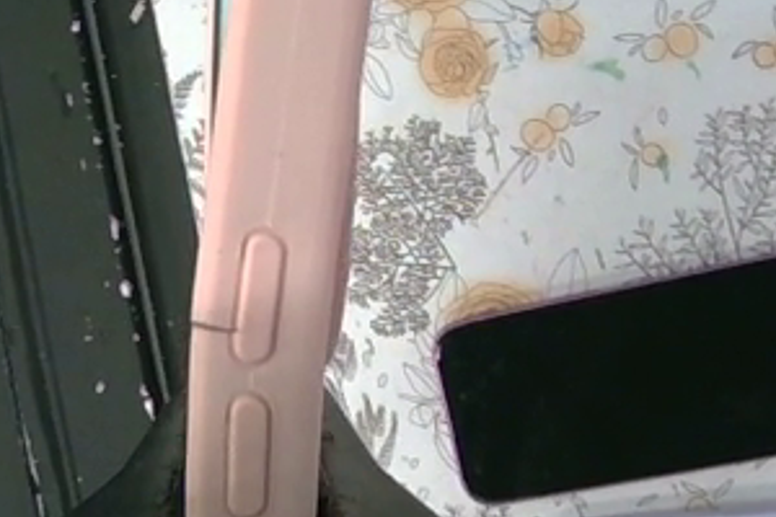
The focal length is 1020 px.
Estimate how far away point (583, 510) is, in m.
0.382
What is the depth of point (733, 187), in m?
0.367
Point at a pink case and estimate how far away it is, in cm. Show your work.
Pixel: (267, 301)
Edge pixels: (202, 238), (346, 252)
Apparent size = √((346 - 202)² + (252 - 238)²) = 145 px
Actual size ≈ 1.2 cm
Distance from the camera = focal length · actual size / apparent size = 1020 · 1.2 / 145 = 8.4 cm
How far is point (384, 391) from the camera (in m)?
0.401
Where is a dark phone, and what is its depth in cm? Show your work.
Pixel: (722, 365)
Edge pixels: (637, 287), (674, 472)
Apparent size = √((674 - 637)² + (472 - 287)²) = 189 px
Actual size ≈ 6.8 cm
Distance from the camera = focal length · actual size / apparent size = 1020 · 6.8 / 189 = 36.7 cm
